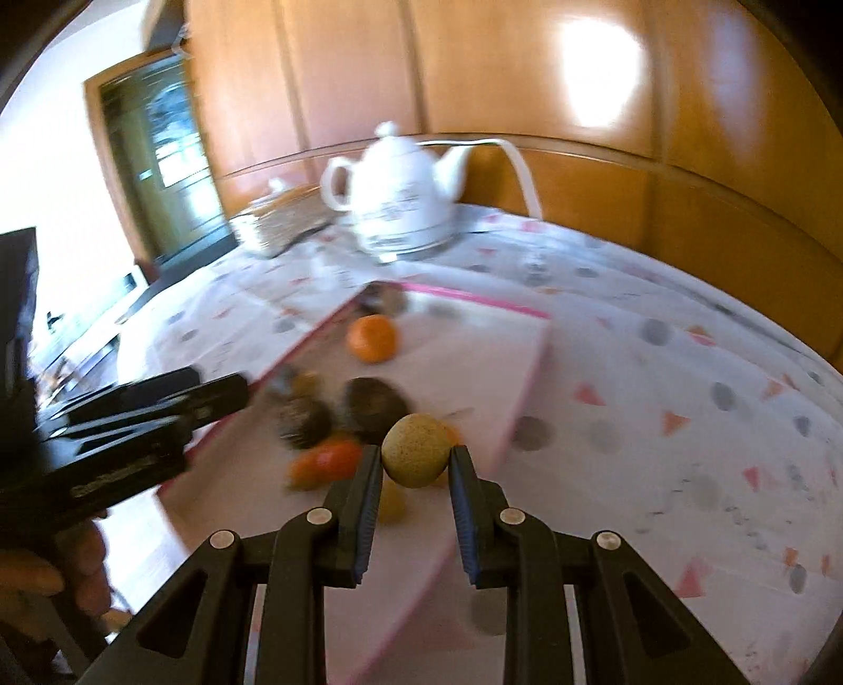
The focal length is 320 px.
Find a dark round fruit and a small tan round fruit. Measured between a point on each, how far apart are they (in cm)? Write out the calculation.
Dark round fruit: pixel (373, 405), depth ≈ 21.1 cm
Small tan round fruit: pixel (417, 446), depth ≈ 10.9 cm
Gap in the image plane ≈ 2.8 cm
Depth gap = 21.1 - 10.9 = 10.2 cm
Distance = √(gap in the image plane² + depth gap²) = √(2.8² + 10.2²) = 10.6 cm
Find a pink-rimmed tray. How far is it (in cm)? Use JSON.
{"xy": [469, 355], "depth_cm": 27.0}
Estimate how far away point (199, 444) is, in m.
0.20
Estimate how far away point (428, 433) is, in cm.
11.3
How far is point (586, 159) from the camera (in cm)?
32.3
